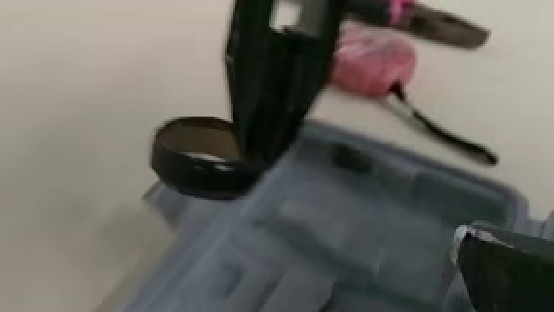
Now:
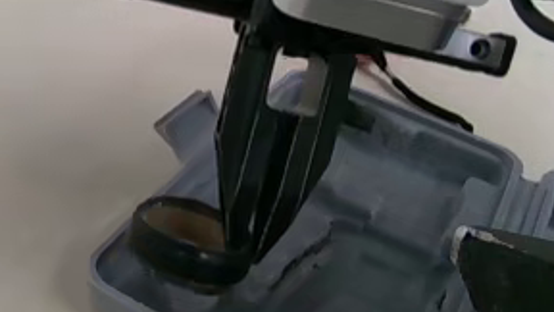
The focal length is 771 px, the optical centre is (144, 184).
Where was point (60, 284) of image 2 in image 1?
out of view
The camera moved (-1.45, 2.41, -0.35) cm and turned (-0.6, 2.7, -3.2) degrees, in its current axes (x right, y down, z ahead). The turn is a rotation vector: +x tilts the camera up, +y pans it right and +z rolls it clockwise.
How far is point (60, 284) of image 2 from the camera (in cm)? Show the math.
Same point in image 1: out of view, so can't triangulate
Depth ≈ 26.6 cm
